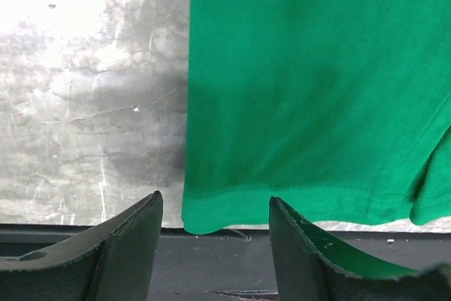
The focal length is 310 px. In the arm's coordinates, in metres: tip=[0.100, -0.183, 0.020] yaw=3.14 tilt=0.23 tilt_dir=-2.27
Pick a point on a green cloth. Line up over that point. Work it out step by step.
Green cloth: pixel (334, 102)
Going straight down, the gripper lands at: (213, 188)
Error right in the image: about 0.053 m
Error up in the image: about 0.046 m
Image right, in the arm's axes = (cos(yaw), sin(yaw)) = (cos(3.14), sin(3.14)) = (-1.000, 0.002)
Image up, in the arm's axes = (-sin(yaw), cos(yaw)) = (-0.002, -1.000)
Move = error right * image right + error up * image up = 0.053 * (-1.000, 0.002) + 0.046 * (-0.002, -1.000) = (-0.053, -0.046) m
Target = tip + move = (0.100, -0.183) + (-0.053, -0.046) = (0.047, -0.229) m
Distance to move = sqrt((-0.053)^2 + (-0.046)^2) = 0.070 m
Lined up before the move (within 0.02 m)? 0.070 >= 0.02, so no
